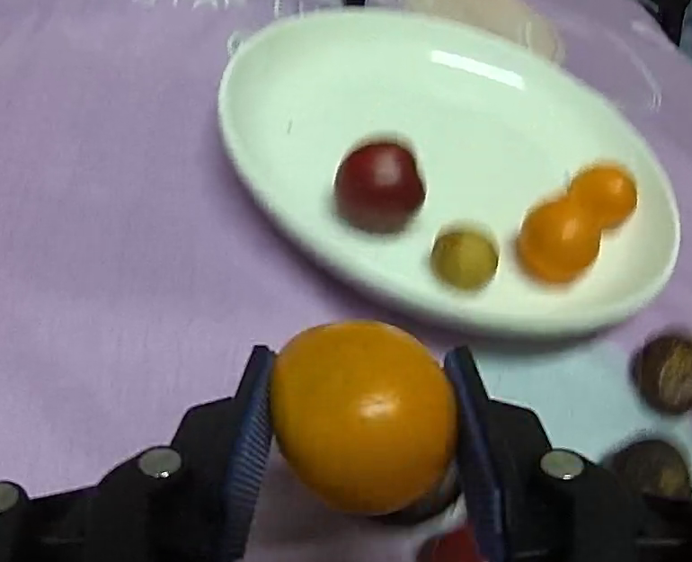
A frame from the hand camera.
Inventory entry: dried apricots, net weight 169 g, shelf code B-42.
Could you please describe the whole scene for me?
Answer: A black two-fingered gripper is holding a round orange fruit above a table covered with a light purple cloth. Beyond it is a pale oval plate with a few round, fruit-like items on it. More dark, round items lie on the table at the lower right.
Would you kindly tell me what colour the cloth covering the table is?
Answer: The cloth is light purple.
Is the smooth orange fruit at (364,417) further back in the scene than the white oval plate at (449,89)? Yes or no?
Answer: no
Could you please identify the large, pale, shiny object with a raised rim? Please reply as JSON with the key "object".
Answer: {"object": "plate"}
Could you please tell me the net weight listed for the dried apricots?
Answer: The listed net weight is 169 g.
